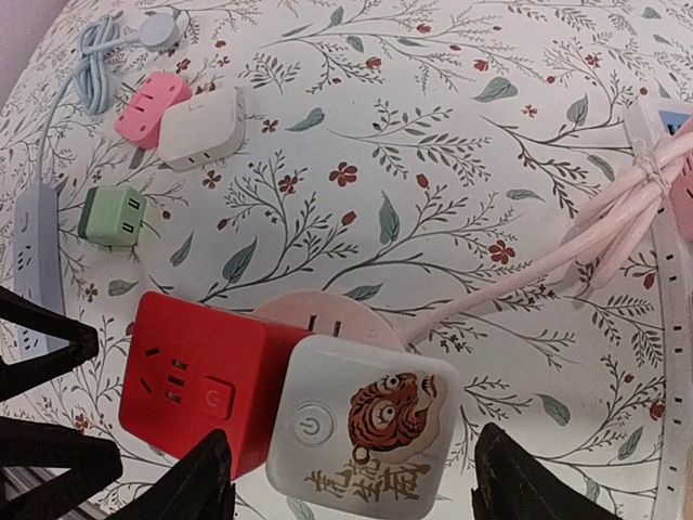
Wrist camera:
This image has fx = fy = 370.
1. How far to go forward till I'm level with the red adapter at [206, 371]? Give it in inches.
1.1 inches.
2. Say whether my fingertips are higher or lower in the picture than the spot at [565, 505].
Higher.
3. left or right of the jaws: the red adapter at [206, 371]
Left.
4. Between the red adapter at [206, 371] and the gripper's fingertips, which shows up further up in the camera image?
The red adapter at [206, 371].
